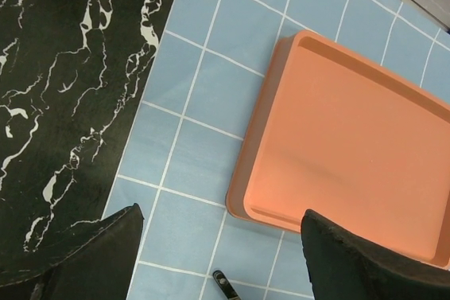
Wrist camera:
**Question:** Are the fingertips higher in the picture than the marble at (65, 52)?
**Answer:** Nope.

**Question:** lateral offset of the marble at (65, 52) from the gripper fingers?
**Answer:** Relative to the jaws, the side-to-side position of the marble at (65, 52) is 15.5 centimetres left.

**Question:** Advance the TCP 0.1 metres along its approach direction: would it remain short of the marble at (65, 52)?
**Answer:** yep

